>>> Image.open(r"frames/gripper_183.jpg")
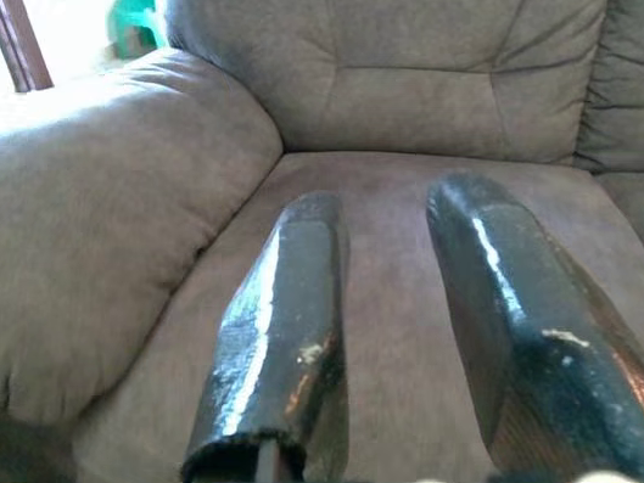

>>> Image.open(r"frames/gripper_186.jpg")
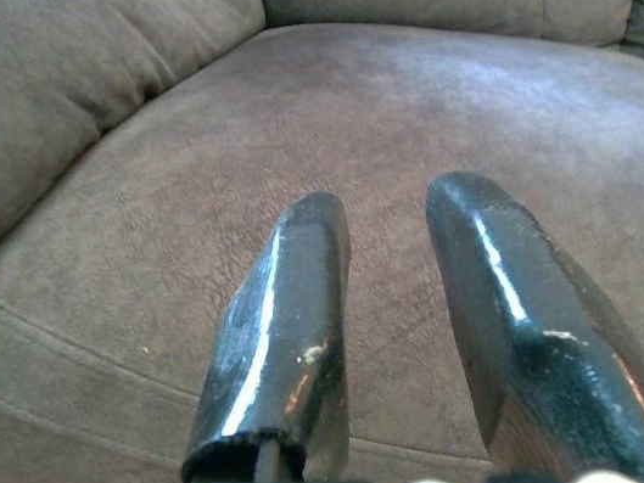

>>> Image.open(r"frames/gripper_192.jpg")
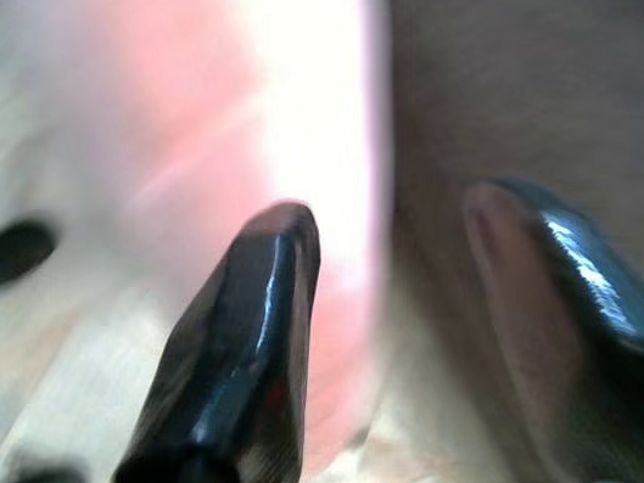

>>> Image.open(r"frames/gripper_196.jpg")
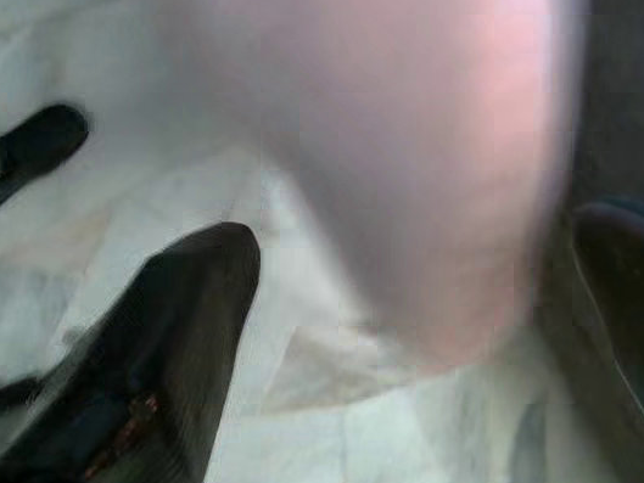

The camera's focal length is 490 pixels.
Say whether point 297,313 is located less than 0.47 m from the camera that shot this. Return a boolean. False
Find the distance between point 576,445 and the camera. It's about 0.823 m away.
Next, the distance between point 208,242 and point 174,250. About 0.006 m, straight-line.
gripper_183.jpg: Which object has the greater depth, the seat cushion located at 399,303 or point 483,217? The more distant is the seat cushion located at 399,303.
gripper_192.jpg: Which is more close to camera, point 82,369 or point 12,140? I'd say point 82,369.
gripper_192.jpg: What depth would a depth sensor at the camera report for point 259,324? It's about 0.062 m away.
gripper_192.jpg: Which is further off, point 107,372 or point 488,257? Point 107,372 sits farther back.
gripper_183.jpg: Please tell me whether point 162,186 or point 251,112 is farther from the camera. point 251,112
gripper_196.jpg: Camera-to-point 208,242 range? The depth is 0.084 m.
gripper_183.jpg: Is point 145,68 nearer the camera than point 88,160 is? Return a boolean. False
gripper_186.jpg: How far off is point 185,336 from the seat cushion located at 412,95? roughly 0.221 m
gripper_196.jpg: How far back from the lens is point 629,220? I'd say 0.085 m.
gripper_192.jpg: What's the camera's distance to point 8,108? Roughly 0.810 m.
